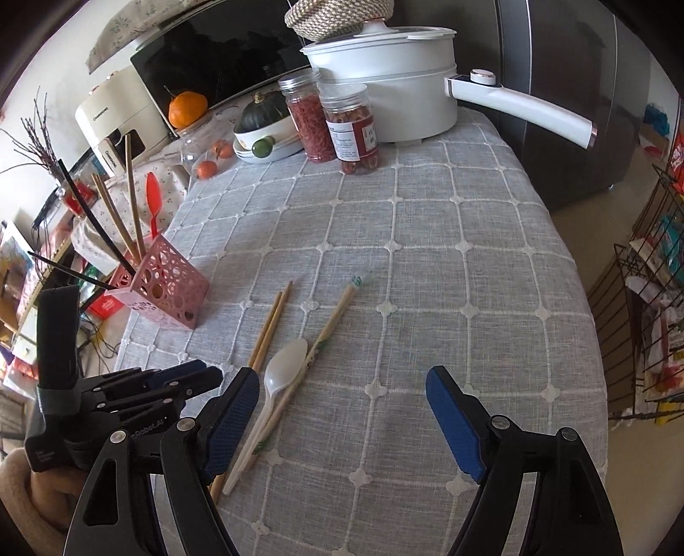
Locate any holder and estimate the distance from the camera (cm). (164, 282), 23 centimetres
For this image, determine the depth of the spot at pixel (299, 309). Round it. 25 centimetres
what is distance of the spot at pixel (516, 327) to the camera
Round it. 19 centimetres
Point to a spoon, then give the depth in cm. (285, 363), 21 centimetres
